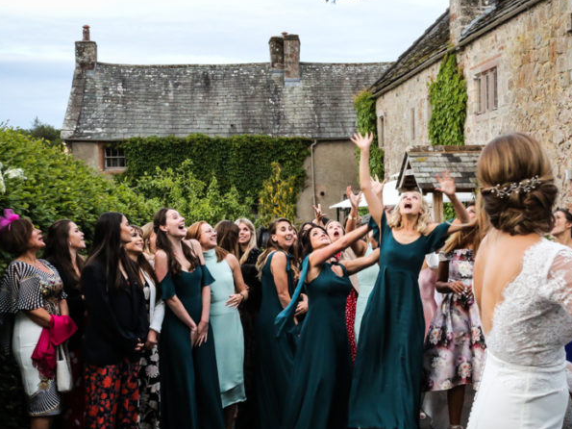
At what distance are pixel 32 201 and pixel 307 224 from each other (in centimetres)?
232

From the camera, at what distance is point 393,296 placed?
675 cm

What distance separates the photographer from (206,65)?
3987cm

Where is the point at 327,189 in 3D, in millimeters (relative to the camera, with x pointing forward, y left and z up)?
(36070, -1736, 1027)

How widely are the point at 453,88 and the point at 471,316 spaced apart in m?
13.7

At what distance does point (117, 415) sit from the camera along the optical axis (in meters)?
6.68

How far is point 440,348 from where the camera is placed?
6.96m

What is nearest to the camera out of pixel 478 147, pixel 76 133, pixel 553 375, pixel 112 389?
pixel 553 375

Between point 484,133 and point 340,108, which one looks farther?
point 340,108

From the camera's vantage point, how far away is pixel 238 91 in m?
38.4

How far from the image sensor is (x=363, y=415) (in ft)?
22.1

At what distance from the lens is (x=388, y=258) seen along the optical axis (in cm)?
670

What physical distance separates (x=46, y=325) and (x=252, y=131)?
3064 cm

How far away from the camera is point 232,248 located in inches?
324

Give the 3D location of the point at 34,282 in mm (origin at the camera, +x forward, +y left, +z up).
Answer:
(6300, 1776, -479)

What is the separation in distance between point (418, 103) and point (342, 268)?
55.3 feet

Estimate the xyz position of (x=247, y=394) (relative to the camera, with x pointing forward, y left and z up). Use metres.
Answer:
(8.05, 0.35, -1.66)

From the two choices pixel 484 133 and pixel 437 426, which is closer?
pixel 437 426

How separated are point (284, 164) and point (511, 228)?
32.9 m

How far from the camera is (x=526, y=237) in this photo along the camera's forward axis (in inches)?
114

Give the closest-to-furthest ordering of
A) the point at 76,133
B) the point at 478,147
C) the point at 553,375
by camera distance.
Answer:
the point at 553,375 → the point at 478,147 → the point at 76,133

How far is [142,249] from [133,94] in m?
31.5
